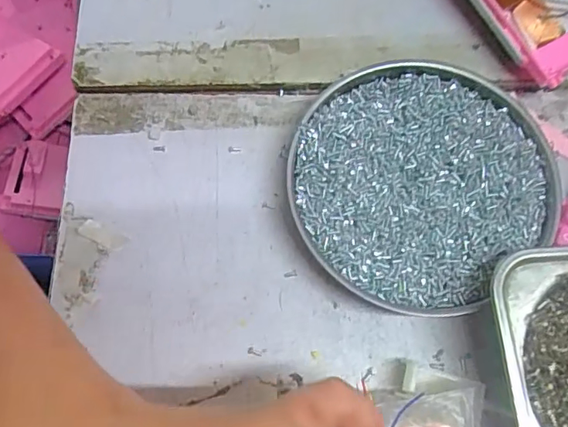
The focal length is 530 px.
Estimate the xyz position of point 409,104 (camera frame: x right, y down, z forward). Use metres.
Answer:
(0.068, -0.060, 0.289)

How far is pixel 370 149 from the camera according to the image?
0.278 m

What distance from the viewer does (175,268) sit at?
28.0 cm

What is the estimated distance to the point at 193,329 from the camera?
26.9cm

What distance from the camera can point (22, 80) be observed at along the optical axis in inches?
30.68

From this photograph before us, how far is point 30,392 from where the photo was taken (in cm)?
18.0

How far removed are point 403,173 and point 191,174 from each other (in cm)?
11.6

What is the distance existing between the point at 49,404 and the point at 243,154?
0.168 m

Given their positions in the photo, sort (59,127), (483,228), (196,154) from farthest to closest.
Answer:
(59,127) > (196,154) > (483,228)

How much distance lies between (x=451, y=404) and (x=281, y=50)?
21.2 cm

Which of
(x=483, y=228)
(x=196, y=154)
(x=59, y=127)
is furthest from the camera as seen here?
(x=59, y=127)

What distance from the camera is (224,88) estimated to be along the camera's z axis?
31.0cm

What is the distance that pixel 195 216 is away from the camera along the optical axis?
290 millimetres

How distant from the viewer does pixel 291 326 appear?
0.889ft

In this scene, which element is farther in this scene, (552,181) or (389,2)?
(389,2)

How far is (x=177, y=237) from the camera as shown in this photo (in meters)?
0.286

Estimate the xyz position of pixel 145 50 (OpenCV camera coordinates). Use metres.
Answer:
(-0.083, -0.097, 0.313)

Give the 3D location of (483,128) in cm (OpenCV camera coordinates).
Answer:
(10.6, -4.6, 28.3)

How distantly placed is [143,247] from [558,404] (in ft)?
0.690

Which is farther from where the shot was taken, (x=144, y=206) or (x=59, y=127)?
(x=59, y=127)

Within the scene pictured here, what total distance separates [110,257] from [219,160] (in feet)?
0.261

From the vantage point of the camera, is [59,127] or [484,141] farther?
[59,127]

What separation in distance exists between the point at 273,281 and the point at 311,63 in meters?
0.131
